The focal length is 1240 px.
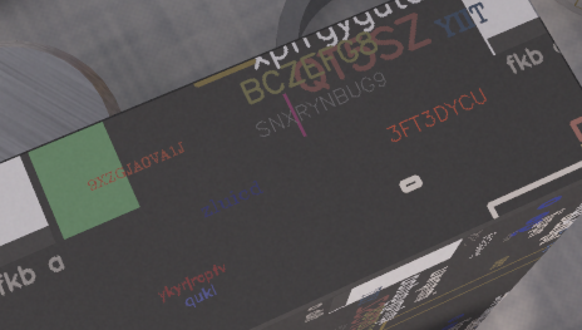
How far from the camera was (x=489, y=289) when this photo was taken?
1.201 feet

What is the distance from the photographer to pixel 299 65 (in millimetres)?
279

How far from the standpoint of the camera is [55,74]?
37.7 cm

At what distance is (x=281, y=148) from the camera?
27.2cm

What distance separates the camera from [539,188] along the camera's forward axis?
0.272 meters

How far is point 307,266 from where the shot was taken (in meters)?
0.264
